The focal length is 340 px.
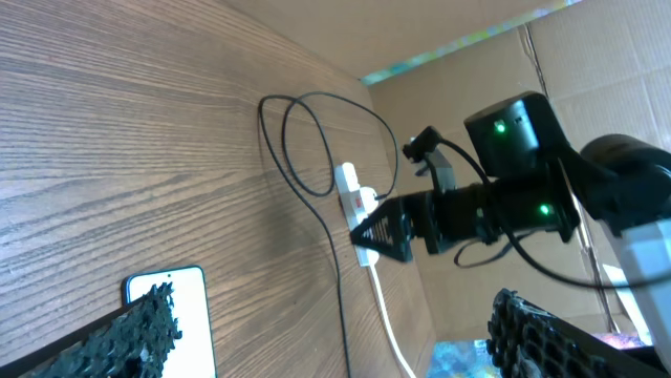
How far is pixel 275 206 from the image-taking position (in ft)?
1.56

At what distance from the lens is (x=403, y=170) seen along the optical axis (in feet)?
3.39

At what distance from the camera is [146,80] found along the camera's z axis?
0.34 meters

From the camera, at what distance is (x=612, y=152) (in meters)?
0.28

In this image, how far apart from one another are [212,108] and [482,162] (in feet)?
1.02

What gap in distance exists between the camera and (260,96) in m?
0.51

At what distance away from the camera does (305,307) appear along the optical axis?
1.573ft

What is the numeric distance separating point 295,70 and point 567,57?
2.272 feet

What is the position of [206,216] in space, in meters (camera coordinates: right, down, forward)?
(-0.139, 0.029, 0.362)

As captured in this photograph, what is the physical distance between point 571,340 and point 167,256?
31.8cm

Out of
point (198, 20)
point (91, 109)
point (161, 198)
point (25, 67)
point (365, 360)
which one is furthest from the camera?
point (365, 360)

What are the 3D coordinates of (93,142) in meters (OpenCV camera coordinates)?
(-0.199, -0.039, 0.278)

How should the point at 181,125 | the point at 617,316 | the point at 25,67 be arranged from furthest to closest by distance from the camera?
the point at 617,316, the point at 181,125, the point at 25,67

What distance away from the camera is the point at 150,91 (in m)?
0.34

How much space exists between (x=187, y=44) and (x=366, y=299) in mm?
517

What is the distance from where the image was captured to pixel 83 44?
0.29 metres

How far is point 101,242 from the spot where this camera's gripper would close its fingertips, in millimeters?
248

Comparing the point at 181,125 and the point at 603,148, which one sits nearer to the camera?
the point at 603,148

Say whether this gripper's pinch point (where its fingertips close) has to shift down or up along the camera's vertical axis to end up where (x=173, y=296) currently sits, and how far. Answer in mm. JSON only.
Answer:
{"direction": "down", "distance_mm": 60}

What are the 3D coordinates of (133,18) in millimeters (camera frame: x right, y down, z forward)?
(-206, -175, 344)

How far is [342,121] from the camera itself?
782 mm

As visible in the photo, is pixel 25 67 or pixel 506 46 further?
pixel 506 46

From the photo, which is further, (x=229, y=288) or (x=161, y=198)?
(x=229, y=288)

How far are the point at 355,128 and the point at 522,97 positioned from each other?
58.3cm

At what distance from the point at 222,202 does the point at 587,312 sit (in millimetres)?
965

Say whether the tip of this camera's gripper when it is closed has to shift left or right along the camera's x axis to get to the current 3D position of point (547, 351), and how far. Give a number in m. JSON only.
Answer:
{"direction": "right", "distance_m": 0.048}

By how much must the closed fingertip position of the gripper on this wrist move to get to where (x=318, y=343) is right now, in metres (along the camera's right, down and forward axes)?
(-0.025, 0.186, 0.390)
